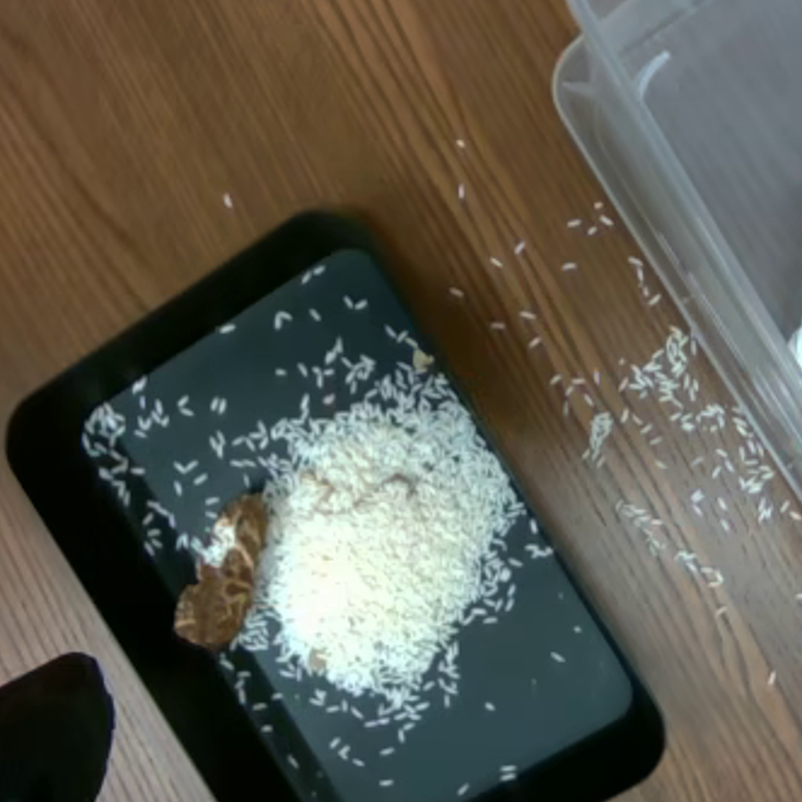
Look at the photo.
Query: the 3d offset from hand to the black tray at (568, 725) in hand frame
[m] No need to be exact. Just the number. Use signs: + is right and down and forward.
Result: (0.04, 0.21, 0.19)
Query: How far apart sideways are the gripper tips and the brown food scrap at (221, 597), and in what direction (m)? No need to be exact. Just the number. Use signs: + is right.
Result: -0.12
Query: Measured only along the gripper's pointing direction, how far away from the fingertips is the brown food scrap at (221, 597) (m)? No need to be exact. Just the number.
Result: 0.21
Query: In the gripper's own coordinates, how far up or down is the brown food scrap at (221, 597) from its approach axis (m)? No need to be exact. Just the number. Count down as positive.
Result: 0.15
